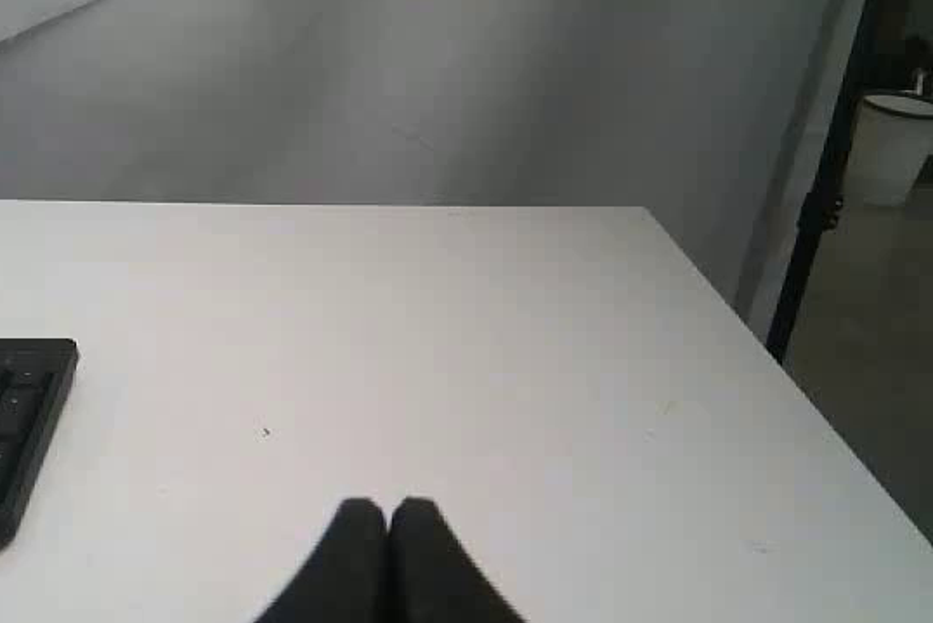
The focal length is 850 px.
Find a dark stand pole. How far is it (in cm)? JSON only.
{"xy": [833, 172], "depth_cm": 86.8}
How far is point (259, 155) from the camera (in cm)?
87.6
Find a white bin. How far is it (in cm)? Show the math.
Position in the image: (897, 144)
Endpoints: (879, 205), (903, 92)
Apparent span = sqrt((903 - 879)^2 + (205 - 92)^2) = 116 px
True span: about 37.0 cm
Distance = focal length * true span / apparent span = 850 * 37.0 / 116 = 271.1 cm
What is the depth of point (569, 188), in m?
0.914
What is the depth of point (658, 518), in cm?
38.6
